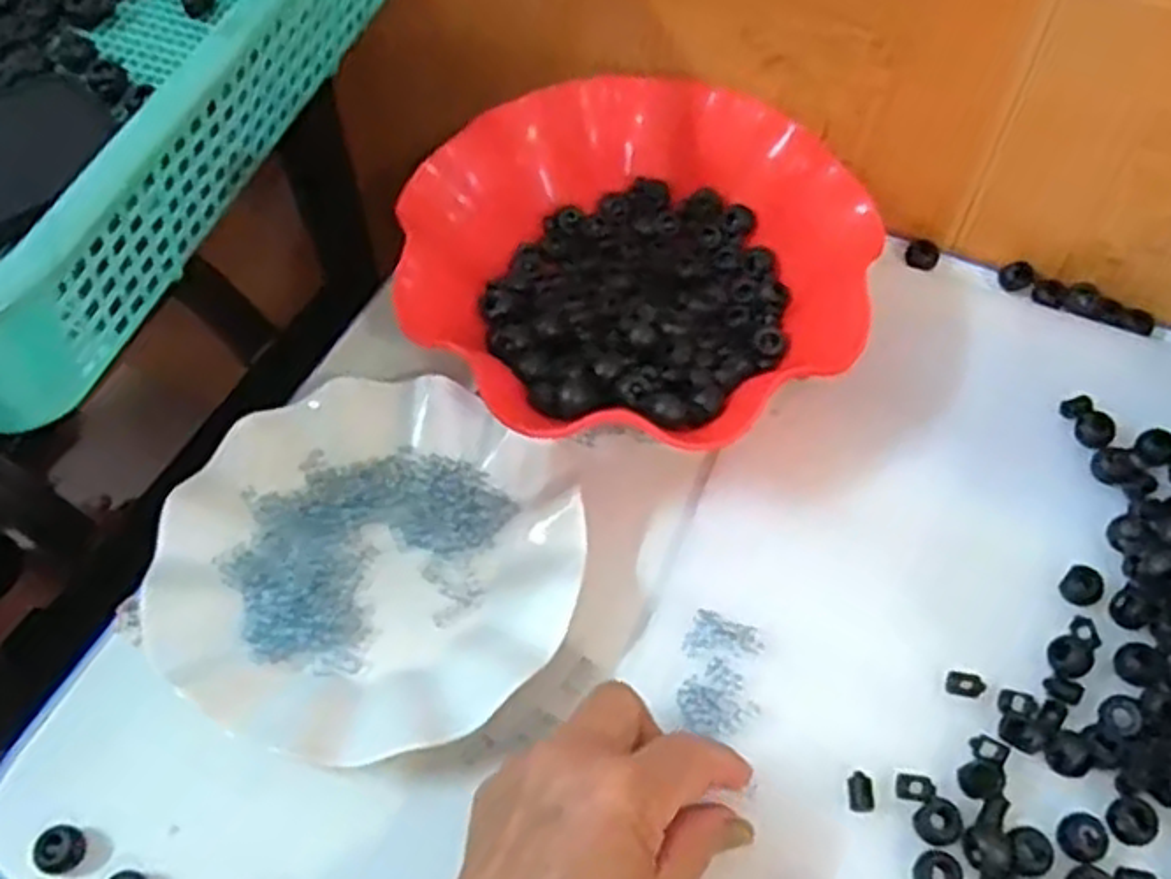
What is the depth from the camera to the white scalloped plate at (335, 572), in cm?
45.1
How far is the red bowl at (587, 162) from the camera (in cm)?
51.6
